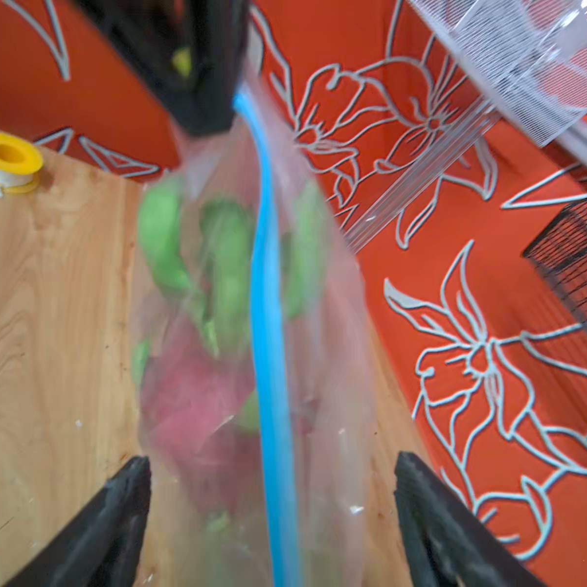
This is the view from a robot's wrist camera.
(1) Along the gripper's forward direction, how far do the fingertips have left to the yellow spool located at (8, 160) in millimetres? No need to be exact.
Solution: 306 mm.
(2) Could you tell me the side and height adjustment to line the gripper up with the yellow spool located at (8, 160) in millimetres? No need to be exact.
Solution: 288 mm to the left; 44 mm up.
